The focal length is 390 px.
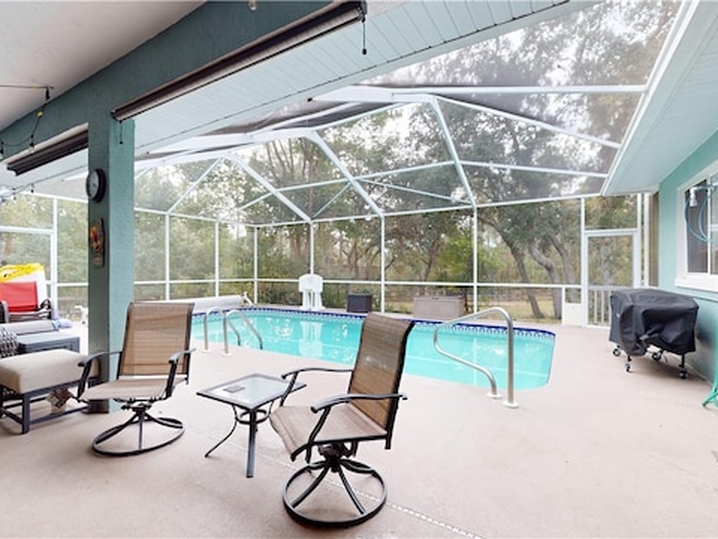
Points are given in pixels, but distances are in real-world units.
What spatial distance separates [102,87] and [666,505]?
17.3 feet

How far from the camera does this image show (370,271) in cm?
1115

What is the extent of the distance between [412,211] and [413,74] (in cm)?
528

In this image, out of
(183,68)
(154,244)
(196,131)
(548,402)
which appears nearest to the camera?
(183,68)

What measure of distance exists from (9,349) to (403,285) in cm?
831

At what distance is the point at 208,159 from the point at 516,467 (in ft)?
26.4

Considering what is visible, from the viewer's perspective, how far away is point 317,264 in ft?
38.9

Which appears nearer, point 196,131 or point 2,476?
point 2,476

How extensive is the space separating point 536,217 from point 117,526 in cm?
958

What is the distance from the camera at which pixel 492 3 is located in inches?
90.7

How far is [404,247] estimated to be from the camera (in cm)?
1078

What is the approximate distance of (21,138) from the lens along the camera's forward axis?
469 cm

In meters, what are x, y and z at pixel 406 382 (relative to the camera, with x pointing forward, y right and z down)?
(4.41, 0.53, 1.28)

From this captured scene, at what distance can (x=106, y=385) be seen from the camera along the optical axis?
9.49ft

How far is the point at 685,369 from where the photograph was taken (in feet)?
16.0

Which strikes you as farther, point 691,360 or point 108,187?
point 691,360

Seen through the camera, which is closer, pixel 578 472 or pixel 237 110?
pixel 578 472

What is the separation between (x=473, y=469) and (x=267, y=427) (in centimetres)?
162

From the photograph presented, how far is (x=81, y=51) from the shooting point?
3.28 meters

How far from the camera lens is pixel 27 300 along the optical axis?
21.5 ft

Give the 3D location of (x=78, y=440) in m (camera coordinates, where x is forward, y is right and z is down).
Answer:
(2.91, -2.12, 1.29)

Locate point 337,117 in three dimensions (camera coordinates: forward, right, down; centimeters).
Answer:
(637, -36, -249)

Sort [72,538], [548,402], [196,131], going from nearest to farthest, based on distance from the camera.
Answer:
[72,538], [548,402], [196,131]
